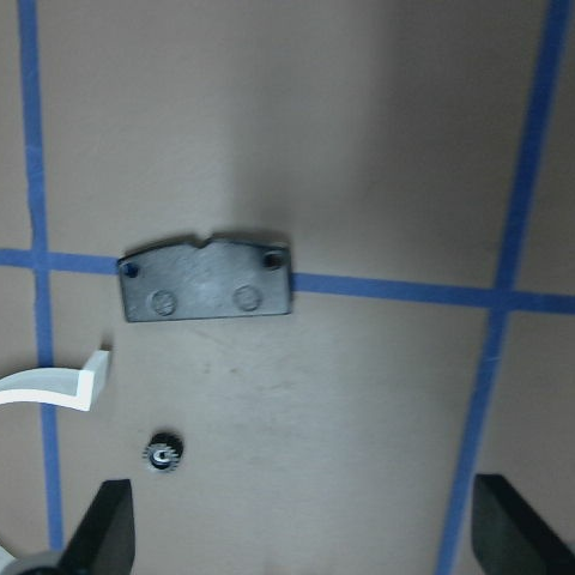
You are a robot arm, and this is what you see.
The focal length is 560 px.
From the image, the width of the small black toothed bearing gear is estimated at 0.020 m.
